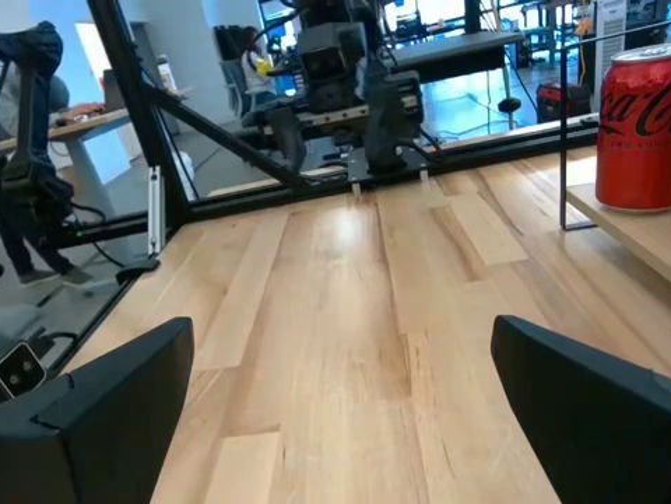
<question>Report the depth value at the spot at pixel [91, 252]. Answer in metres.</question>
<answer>0.756</answer>
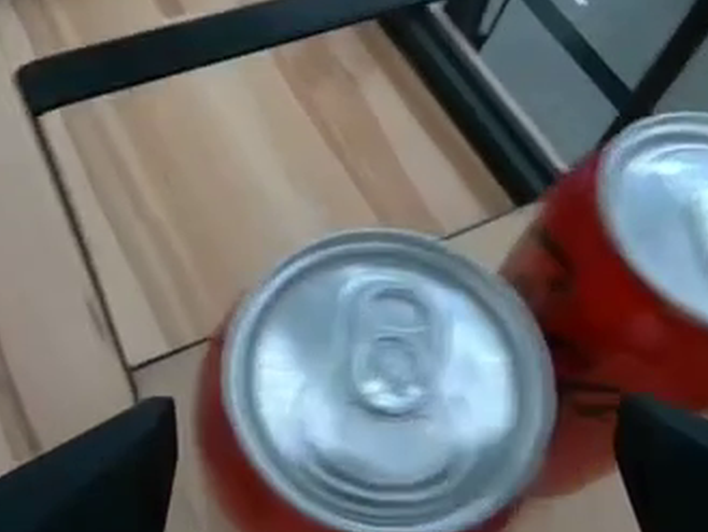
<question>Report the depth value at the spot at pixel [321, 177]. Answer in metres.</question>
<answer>0.342</answer>
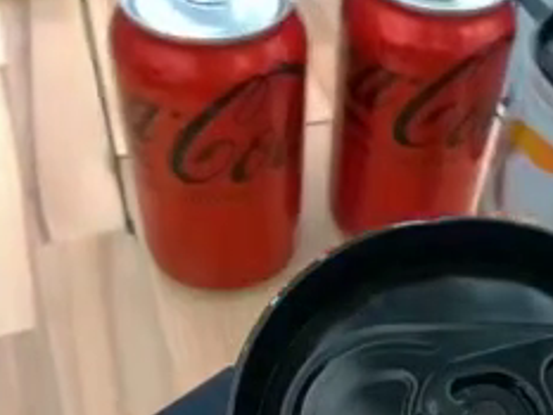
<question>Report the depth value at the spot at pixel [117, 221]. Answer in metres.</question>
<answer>0.416</answer>
